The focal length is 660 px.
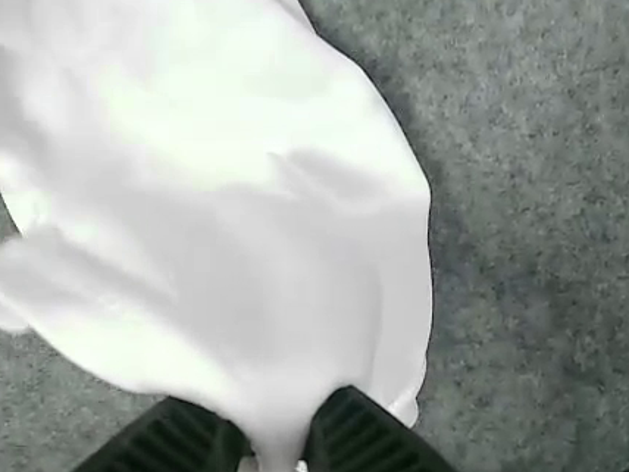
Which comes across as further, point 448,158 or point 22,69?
point 448,158

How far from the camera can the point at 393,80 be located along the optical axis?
0.248 metres

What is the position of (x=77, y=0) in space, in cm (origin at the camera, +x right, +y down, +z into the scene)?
(-6.8, -6.8, 19.6)

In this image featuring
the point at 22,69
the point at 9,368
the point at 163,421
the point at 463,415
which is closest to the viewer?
the point at 163,421

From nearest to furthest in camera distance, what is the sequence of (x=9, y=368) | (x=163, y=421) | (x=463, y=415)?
(x=163, y=421)
(x=9, y=368)
(x=463, y=415)

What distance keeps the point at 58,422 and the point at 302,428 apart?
172mm

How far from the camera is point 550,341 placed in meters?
0.277

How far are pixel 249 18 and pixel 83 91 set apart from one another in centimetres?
5.4

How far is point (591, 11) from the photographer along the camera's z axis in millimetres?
253

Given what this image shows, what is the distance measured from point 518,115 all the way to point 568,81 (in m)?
0.023

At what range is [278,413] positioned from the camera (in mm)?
118

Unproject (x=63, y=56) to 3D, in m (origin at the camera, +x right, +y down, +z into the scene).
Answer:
(-0.072, -0.052, 0.196)

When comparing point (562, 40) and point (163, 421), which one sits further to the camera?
point (562, 40)

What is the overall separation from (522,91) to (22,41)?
6.86 inches

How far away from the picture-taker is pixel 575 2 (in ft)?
0.825

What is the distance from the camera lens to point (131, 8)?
198mm

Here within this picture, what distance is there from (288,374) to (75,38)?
127mm

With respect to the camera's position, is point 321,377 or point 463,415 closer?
point 321,377

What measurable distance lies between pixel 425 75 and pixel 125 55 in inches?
4.32

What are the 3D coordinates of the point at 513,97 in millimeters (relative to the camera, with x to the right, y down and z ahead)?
(76, -53, 255)

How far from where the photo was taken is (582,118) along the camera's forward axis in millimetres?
261

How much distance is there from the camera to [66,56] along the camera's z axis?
196 millimetres

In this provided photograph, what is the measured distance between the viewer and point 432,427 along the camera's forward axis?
27.8 centimetres
